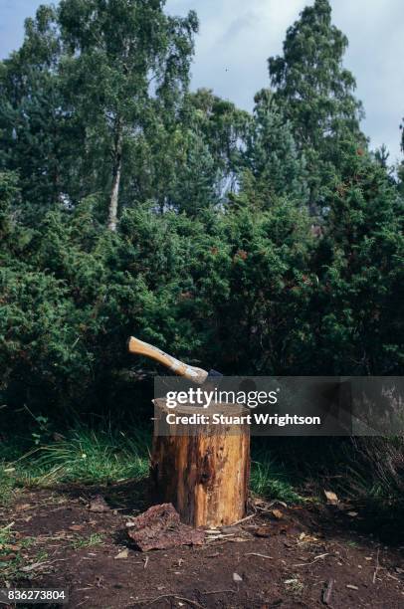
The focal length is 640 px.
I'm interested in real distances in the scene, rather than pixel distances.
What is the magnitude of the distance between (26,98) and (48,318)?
21530mm

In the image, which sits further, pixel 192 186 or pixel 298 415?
pixel 192 186

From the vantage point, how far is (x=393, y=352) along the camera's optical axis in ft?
15.6

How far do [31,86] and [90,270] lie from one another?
77.2ft

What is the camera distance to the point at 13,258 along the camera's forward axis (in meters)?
7.65

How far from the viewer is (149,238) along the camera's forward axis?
20.1 ft

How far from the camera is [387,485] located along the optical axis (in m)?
4.25

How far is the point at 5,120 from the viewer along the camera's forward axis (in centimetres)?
2455

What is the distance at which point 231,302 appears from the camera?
5508 millimetres

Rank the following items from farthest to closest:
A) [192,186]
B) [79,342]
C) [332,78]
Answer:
1. [332,78]
2. [192,186]
3. [79,342]

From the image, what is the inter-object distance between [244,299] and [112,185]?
20683 millimetres

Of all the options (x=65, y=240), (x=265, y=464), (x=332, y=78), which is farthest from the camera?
(x=332, y=78)

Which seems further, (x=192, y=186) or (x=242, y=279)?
(x=192, y=186)

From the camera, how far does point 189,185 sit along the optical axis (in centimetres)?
2438

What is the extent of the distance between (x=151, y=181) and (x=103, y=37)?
5950 millimetres

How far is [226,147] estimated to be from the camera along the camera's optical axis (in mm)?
37094

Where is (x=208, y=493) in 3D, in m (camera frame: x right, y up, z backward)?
(0.04, -1.17, -4.00)

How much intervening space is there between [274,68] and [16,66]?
44.3 ft

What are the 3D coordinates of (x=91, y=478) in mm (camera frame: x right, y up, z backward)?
(-866, -1355, -5012)

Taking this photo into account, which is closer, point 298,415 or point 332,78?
point 298,415

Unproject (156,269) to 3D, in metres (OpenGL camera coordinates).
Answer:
(-0.44, 0.34, -6.19)

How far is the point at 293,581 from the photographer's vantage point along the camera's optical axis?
10.8 ft

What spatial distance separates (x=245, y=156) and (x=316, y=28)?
45.1ft
